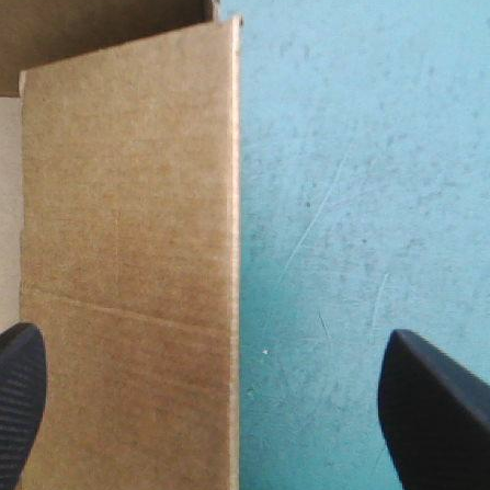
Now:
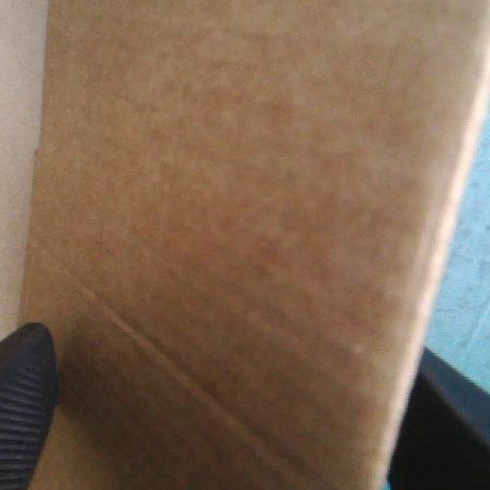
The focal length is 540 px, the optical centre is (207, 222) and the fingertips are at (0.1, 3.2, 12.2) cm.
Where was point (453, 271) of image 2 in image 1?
[349, 274]
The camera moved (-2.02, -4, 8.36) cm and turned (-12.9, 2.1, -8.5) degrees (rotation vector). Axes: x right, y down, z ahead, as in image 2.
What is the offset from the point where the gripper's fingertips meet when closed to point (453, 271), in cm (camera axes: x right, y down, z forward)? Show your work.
In image 1: (349, 274)
Lens distortion: small
Corrected for the turn = (349, 274) rotated by (12.9, -2.1, 8.5) degrees = (328, 171)
Shift in x = 328 - 453 = -125 px
Pixels from centre = 328 - 207 = 121 px
Depth = (focal length × move right - pixels from centre × move ahead) / shift = (540 × (-2.02) - 121 × 8.36) / (-125) = (-1090.8 - 1011.56) / (-125) = -2102.36 / (-125) = 16.8 cm
Right of the camera = (x - centre x) × depth / focal length = (453 - 207) × 16.8 / 540 = 7.7 cm
Down from the camera = (y - centre y) × depth / focal length = (271 - 222) × 16.8 / 540 = 1.5 cm
From the fingertips = (right, down, depth) - fingertips = (7.7, 1.5, 16.8) - (0.1, 3.2, 12.2) = (7.6, -1.7, 4.6) cm
Between the fingers? no
